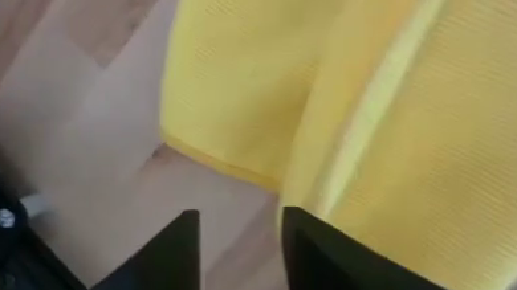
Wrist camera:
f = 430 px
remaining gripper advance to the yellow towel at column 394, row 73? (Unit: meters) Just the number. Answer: 0.054
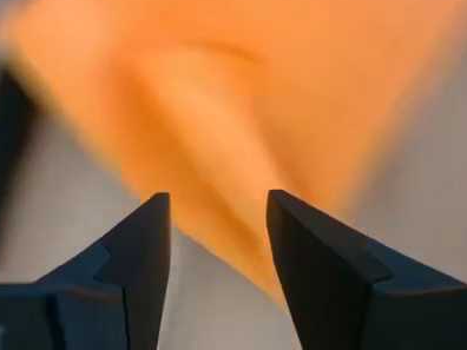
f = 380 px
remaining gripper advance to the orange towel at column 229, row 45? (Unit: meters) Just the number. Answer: 0.074
